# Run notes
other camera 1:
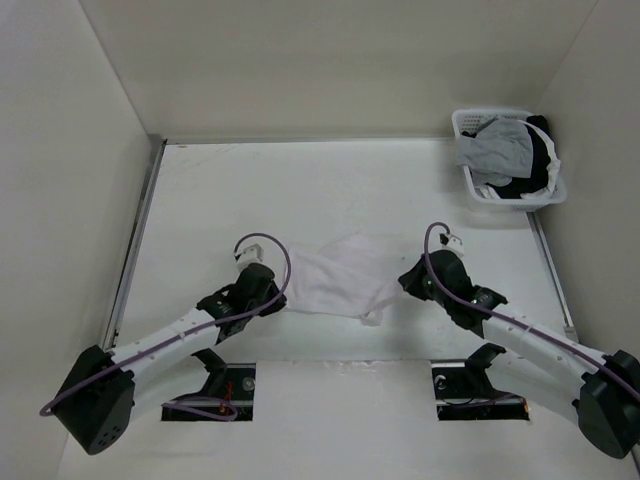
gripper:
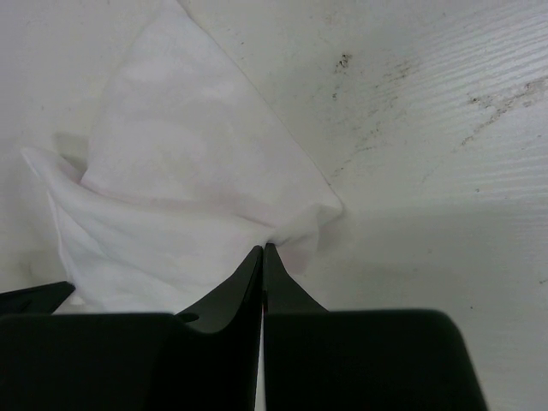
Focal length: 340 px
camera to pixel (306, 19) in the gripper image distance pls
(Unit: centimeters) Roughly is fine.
about 19 cm

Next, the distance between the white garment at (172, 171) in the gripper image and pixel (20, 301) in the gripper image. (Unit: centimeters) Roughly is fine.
about 22 cm

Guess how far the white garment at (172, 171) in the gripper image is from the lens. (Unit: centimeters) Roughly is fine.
about 24 cm

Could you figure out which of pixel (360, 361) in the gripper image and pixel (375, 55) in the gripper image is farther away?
pixel (375, 55) in the gripper image

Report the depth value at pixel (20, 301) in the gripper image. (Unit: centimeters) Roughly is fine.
about 32 cm

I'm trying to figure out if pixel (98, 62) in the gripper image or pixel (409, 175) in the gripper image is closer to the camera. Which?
pixel (409, 175) in the gripper image

